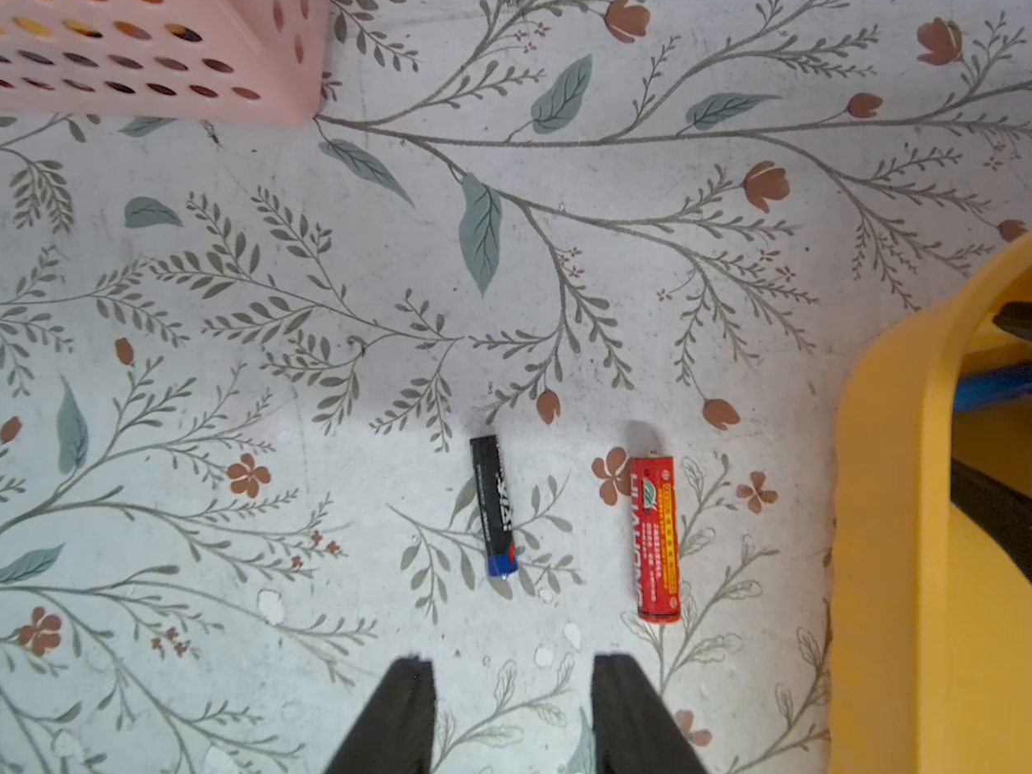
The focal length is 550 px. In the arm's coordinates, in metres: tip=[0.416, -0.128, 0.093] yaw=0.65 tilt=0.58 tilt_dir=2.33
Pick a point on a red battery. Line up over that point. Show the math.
Red battery: at (649, 468)
Spot straight below the gripper: (548, 563)
Error right in the image ≈ 0.033 m
Error up in the image ≈ 0.030 m
Image right, in the arm's axes = (cos(yaw), sin(yaw)) = (cos(0.65), sin(0.65)) = (0.796, 0.605)
Image up, in the arm's axes = (-sin(yaw), cos(yaw)) = (-0.605, 0.796)
Move = error right × image right + error up × image up = 0.033 × (0.796, 0.605) + 0.030 × (-0.605, 0.796) = (0.008, 0.044) m
New position = tip + move = (0.416, -0.128) + (0.008, 0.044) = (0.424, -0.084) m
Distance to move = √(0.008² + 0.044²) = 0.045 m
Lined up before the move (within 0.02 m)? 0.045 ≥ 0.02, so no
